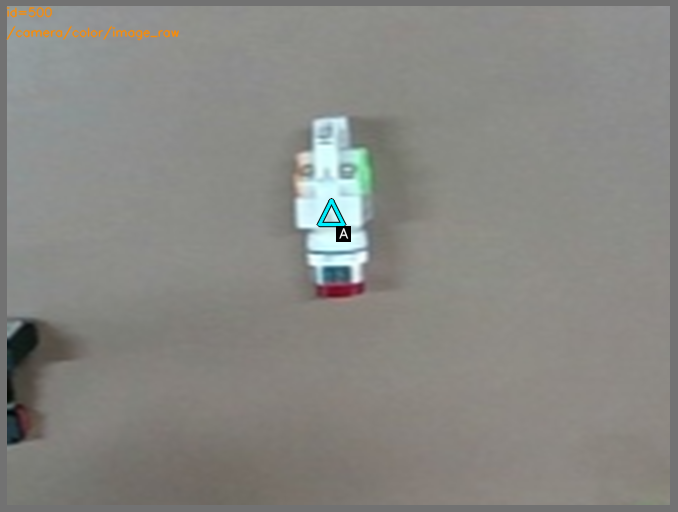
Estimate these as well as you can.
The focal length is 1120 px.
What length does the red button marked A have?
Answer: Probably 3.2in.
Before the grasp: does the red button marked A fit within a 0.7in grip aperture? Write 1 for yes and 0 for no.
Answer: 0
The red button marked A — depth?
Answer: Around 19.8in.
